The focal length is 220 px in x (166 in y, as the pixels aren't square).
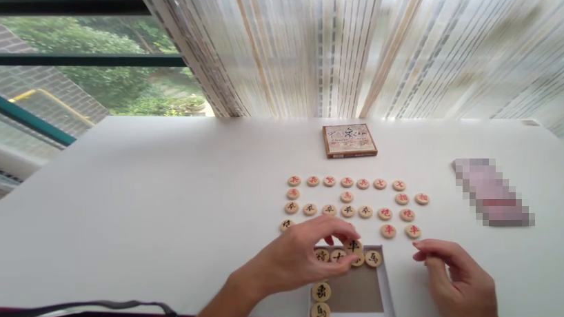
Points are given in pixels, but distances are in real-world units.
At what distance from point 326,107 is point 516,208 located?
1.582 feet

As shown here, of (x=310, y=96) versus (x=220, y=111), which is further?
(x=220, y=111)

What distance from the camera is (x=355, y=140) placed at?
485mm

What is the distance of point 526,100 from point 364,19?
52.6 cm

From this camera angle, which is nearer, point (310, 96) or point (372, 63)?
point (372, 63)

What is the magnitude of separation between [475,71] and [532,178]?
31.4cm

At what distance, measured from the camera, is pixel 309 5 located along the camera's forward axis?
0.303 metres

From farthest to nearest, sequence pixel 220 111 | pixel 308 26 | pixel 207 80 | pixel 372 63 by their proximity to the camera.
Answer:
pixel 220 111, pixel 207 80, pixel 372 63, pixel 308 26

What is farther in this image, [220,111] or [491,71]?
[220,111]

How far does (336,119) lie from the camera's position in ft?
1.929

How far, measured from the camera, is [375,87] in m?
0.442

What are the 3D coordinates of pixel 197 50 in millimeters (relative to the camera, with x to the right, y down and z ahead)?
(-162, -276, 409)

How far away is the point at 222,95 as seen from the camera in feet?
1.786

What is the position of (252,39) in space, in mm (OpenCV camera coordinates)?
(-53, -283, 359)

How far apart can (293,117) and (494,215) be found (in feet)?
1.710

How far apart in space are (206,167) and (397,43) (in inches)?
20.52

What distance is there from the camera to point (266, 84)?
18.87 inches

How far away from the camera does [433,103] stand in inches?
18.69

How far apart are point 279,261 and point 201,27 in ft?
1.565

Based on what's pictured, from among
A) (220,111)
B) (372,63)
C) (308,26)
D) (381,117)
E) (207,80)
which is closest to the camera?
(308,26)

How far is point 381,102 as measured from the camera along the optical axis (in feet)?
1.645

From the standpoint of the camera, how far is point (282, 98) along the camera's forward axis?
53.5 cm

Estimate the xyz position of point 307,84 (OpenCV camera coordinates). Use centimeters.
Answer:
(6.1, -23.4, 47.8)
